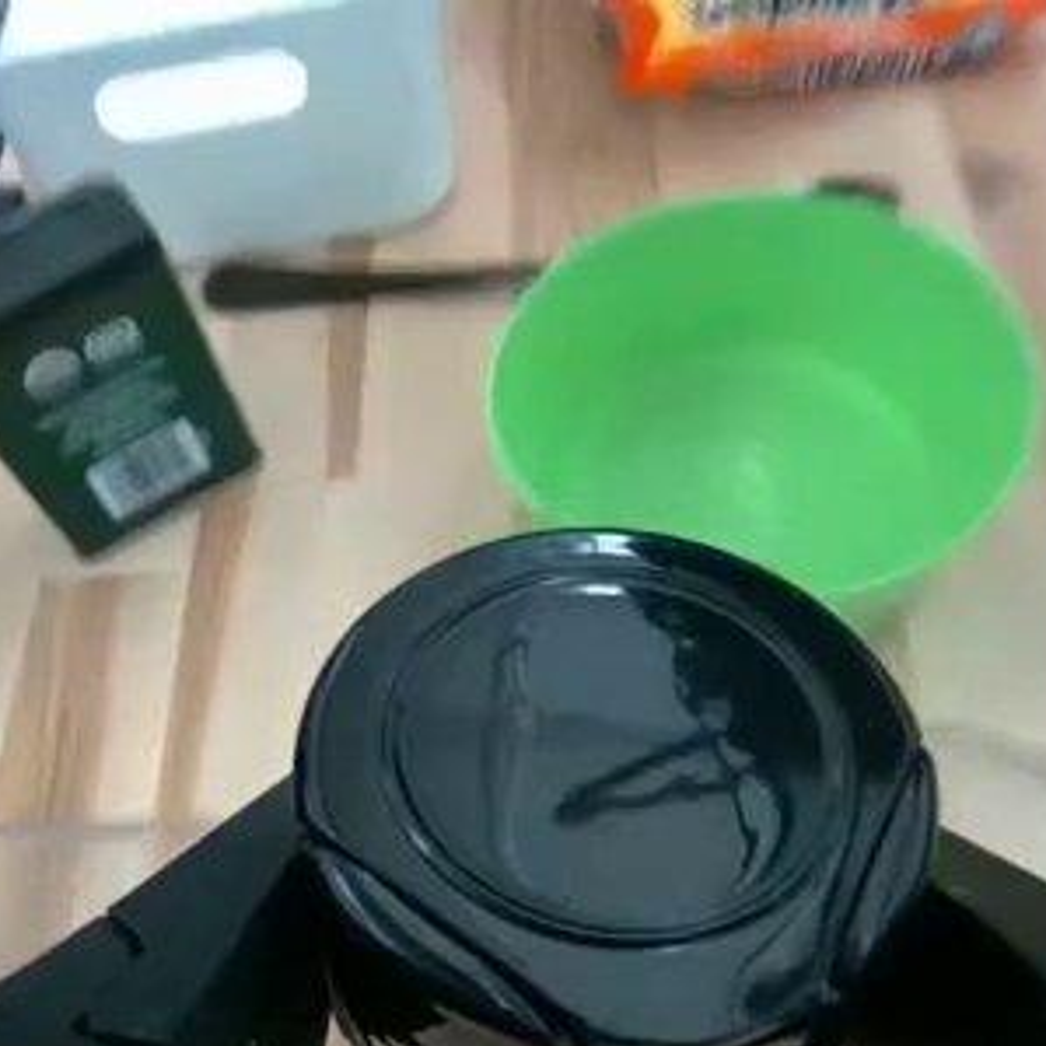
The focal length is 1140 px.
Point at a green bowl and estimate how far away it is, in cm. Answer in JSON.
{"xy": [767, 369], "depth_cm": 30.7}
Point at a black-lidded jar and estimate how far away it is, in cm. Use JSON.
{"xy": [620, 774], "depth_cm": 8.3}
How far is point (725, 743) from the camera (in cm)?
8.5
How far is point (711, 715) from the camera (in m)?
0.09
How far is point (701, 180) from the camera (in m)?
0.35
